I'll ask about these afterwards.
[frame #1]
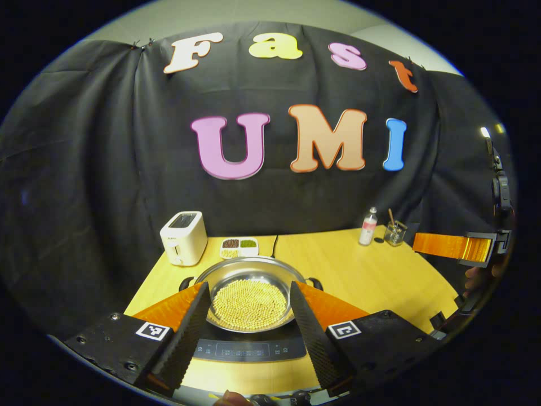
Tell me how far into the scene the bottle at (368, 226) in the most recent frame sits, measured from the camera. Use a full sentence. The range from the camera to the bottle at (368, 226) in the most recent frame is 67.0 centimeters.
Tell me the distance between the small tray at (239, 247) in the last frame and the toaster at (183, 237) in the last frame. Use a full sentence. The direct distance between the small tray at (239, 247) in the last frame and the toaster at (183, 237) in the last frame works out to 25.1 centimeters.
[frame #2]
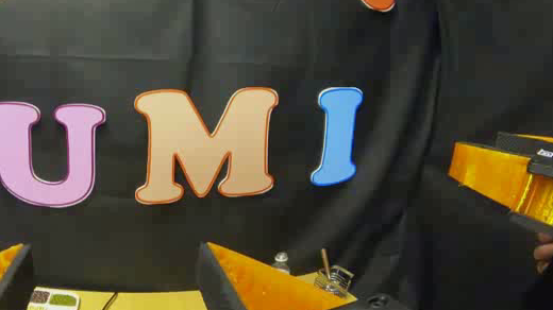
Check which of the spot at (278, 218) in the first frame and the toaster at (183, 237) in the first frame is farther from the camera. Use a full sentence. Of the pair the spot at (278, 218) in the first frame and the toaster at (183, 237) in the first frame, the one farther out is the spot at (278, 218) in the first frame.
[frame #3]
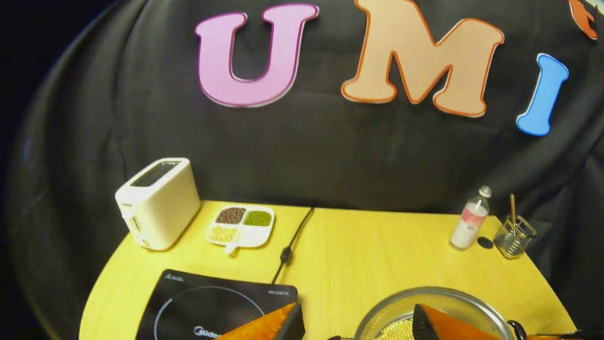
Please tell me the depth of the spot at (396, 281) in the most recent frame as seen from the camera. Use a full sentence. From where the picture was taken, the spot at (396, 281) in the most recent frame is about 39.0 centimeters away.
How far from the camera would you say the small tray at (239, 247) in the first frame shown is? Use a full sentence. Along the camera's viewing axis, the small tray at (239, 247) in the first frame shown is 70.7 centimeters out.
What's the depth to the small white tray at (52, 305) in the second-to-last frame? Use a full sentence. Along the camera's viewing axis, the small white tray at (52, 305) in the second-to-last frame is 62.5 centimeters out.
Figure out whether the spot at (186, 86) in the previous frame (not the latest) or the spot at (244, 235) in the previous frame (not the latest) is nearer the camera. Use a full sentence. Of the spot at (244, 235) in the previous frame (not the latest) and the spot at (186, 86) in the previous frame (not the latest), the lower depth value goes to the spot at (186, 86) in the previous frame (not the latest).
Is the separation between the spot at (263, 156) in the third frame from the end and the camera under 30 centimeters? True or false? False.
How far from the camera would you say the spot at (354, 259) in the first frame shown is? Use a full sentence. Relative to the camera, the spot at (354, 259) in the first frame shown sits at a depth of 62.8 centimeters.
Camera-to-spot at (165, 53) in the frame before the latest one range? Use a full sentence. The spot at (165, 53) in the frame before the latest one is at a depth of 70.9 centimeters.
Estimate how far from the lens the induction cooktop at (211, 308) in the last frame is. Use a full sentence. From the lens, the induction cooktop at (211, 308) in the last frame is about 30.0 centimeters away.
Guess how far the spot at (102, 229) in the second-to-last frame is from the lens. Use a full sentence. The distance from the camera to the spot at (102, 229) in the second-to-last frame is 72.4 centimeters.
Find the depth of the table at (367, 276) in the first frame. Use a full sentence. The camera sees the table at (367, 276) in the first frame at a depth of 52.1 centimeters.
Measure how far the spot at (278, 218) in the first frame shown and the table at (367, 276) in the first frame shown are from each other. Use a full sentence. The spot at (278, 218) in the first frame shown and the table at (367, 276) in the first frame shown sit about 45.7 centimeters from each other.
